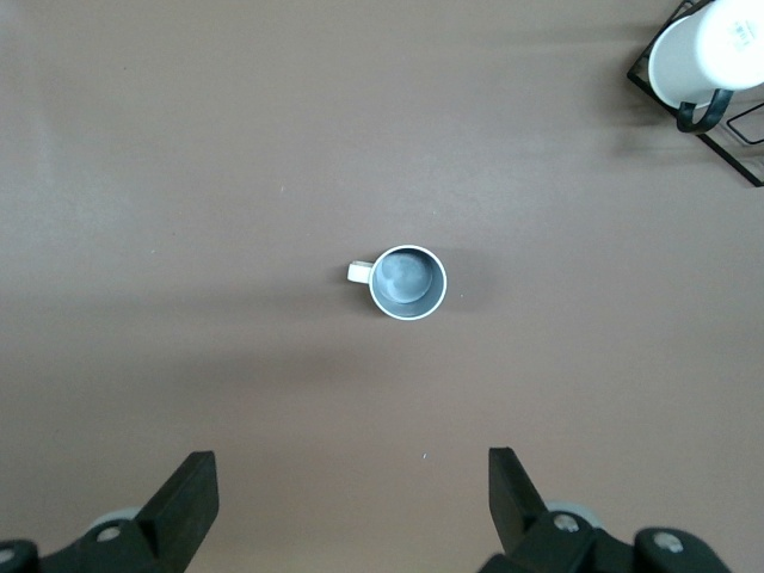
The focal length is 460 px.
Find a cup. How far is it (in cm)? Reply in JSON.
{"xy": [404, 279], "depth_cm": 58.8}
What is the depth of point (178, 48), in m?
0.560
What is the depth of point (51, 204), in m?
0.585
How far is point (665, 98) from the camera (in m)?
0.497
